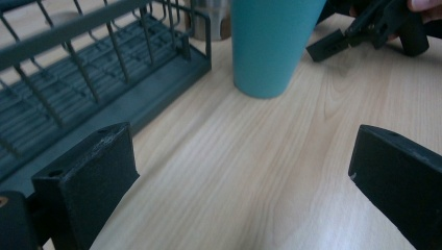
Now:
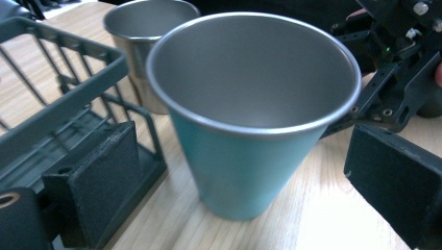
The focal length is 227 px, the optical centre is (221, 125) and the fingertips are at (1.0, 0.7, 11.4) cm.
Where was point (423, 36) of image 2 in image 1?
out of view
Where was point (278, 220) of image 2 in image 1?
[289, 100]
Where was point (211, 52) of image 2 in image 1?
out of view
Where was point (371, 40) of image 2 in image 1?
out of view
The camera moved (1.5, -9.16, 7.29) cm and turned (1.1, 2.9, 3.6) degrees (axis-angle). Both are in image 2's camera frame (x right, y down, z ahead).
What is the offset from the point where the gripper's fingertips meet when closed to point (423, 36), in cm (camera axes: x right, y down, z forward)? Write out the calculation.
In image 1: out of view, so can't triangulate
Depth ≈ 15.5 cm
Right of the camera ≈ 14.0 cm
Down from the camera ≈ -6.1 cm
Offset = (right, down, depth) − fingertips = (14.0, -6.1, 15.5) − (1.0, 0.7, 11.4) = (13.0, -6.8, 4.1) cm
Would the fingertips close on that exact spot? no
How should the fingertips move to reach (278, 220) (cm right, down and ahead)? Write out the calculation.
In image 1: (289, 100)
Lens distortion: small
Without the rotation = (289, 100) rotated by (-1.1, -2.9, -3.6) degrees = (275, 101)
Shift in y = 101 − 220 = -119 px
Pixels from centre = 101 − 125 = -24 px
Depth = (focal length × move down − pixels from centre × move ahead) / shift = (227 × (-9.16) − (-24) × 7.29) / (-119) = (-2079.32 − (-174.96)) / (-119) = -1904.36 / (-119) = 16.0 cm
Right of the camera = (x − centre x) × depth / focal length = (278 − 221) × 16.0 / 227 = 4.0 cm
Down from the camera = (y − centre y) × depth / focal length = (220 − 125) × 16.0 / 227 = 6.7 cm
Offset = (right, down, depth) − fingertips = (4.0, 6.7, 16.0) − (1.0, 0.7, 11.4) = (3.0, 6.0, 4.6) cm
Would the fingertips close on that exact spot? no
